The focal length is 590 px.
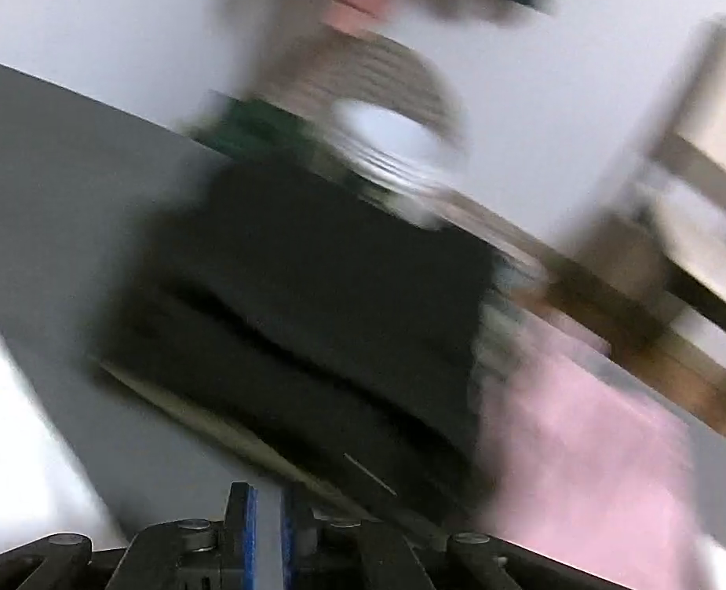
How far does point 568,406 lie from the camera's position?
1.002 ft

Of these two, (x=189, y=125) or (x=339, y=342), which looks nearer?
(x=339, y=342)

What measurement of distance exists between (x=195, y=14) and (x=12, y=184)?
87.8 cm

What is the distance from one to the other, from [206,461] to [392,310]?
0.375 feet

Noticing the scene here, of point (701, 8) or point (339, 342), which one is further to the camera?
point (701, 8)

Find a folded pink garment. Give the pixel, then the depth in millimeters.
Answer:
[585,440], 294 millimeters

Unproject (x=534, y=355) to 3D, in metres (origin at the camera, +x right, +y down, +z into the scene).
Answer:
(0.098, 0.032, 0.322)

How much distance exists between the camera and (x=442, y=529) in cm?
24.4

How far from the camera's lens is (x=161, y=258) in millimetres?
256

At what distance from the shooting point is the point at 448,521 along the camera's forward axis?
0.244 meters

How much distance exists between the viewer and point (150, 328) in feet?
0.814

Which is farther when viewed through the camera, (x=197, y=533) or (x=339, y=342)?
(x=339, y=342)

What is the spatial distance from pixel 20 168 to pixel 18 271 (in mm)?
104

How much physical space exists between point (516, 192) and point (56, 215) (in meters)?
1.458

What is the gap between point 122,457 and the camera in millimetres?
225

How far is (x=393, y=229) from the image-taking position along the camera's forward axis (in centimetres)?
34.2

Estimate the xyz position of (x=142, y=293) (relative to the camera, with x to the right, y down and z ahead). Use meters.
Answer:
(-0.101, -0.002, 0.258)

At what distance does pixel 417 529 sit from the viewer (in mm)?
242
